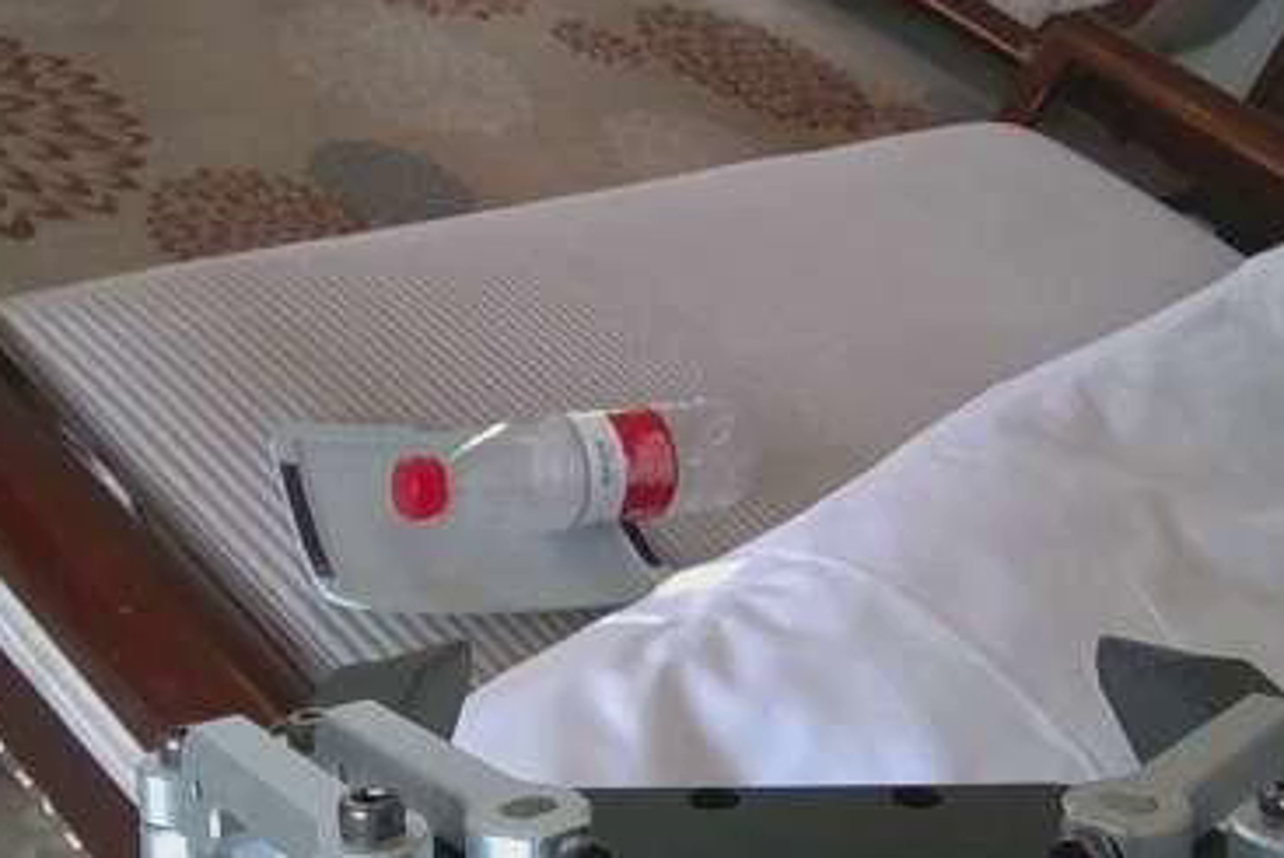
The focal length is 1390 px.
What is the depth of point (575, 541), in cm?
74.0
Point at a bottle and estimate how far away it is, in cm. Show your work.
Pixel: (673, 457)
Edge pixels: (563, 416), (575, 528)
Size in the image = √((575 - 563)² + (528 - 416)²) = 113 px
True size ≈ 5.9 cm
Distance from the camera = focal length · true size / size in the image = 1390 · 5.9 / 113 = 72.6 cm
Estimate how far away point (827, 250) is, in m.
1.223
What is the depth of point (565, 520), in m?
0.729
